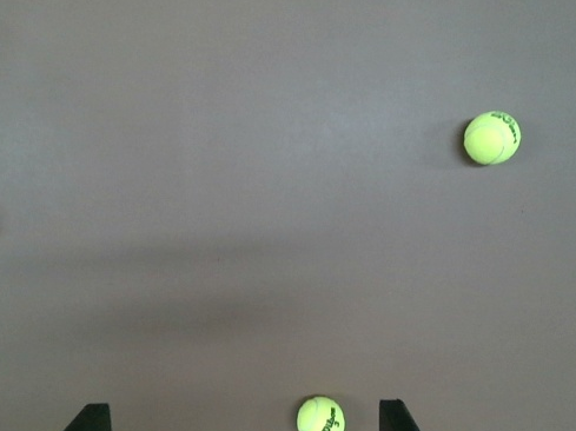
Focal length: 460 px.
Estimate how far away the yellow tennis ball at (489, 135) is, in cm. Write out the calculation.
Real size ≈ 6.5 cm
Edge pixels: (474, 119), (510, 156)
Size in the image = √((510 − 474)² + (156 − 119)²) = 52 px
Distance from the camera = focal length × real size ÷ size in the image = 460 × 6.5 ÷ 52 = 57.5 cm
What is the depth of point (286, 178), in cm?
63.8
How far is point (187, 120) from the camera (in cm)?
63.1
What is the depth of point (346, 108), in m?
0.621
